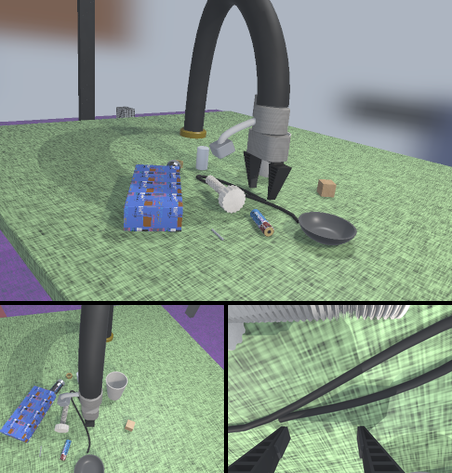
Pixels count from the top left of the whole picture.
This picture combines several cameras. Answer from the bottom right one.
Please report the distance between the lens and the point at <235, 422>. About 0.118 metres.
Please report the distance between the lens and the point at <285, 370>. About 0.091 metres.
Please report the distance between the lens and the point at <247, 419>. About 0.115 metres.
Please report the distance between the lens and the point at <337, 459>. About 0.135 metres.
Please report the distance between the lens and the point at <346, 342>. About 0.080 metres.
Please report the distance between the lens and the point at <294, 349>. About 0.084 metres.
